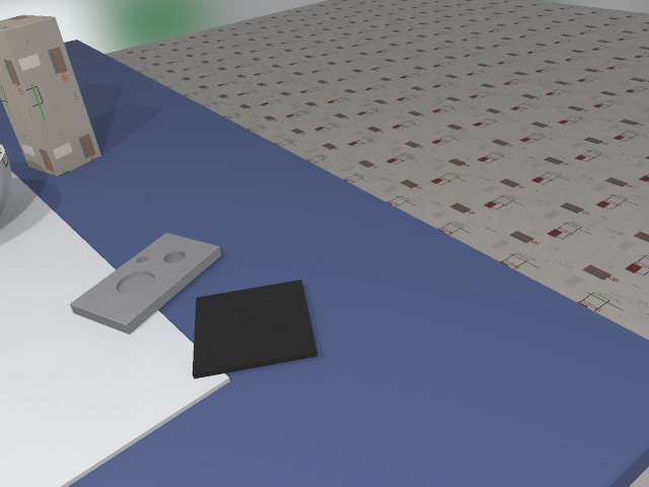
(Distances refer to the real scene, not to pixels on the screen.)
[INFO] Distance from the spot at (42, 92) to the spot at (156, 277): 28.5 cm
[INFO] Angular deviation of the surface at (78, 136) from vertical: 0 degrees
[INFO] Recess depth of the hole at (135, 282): 0.3 cm
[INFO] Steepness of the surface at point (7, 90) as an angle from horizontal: 90 degrees
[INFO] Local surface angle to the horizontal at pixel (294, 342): 0 degrees
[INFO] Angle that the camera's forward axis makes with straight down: 57 degrees
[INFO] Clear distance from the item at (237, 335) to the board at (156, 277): 2.0 cm
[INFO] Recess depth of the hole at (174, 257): 0.5 cm
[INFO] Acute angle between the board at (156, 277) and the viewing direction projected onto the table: 33 degrees
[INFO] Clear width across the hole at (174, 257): 1.6 cm
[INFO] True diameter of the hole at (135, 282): 2.7 cm
